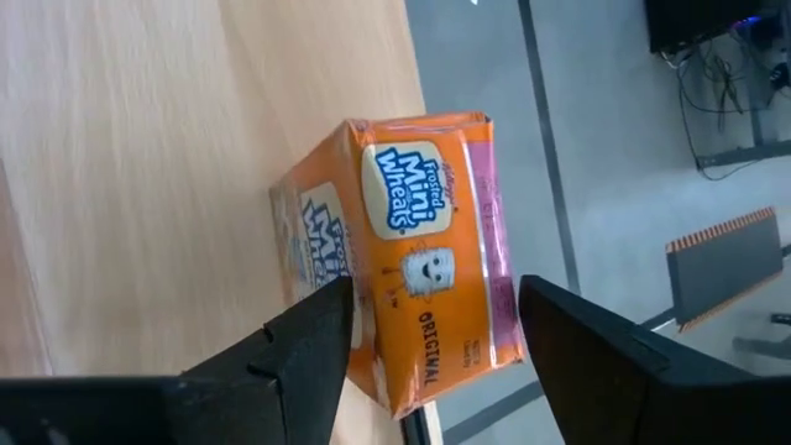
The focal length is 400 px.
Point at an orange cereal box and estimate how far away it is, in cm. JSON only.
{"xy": [419, 247], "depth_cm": 9.2}
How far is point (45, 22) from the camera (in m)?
0.158
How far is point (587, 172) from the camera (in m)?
1.868
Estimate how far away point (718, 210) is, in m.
2.451
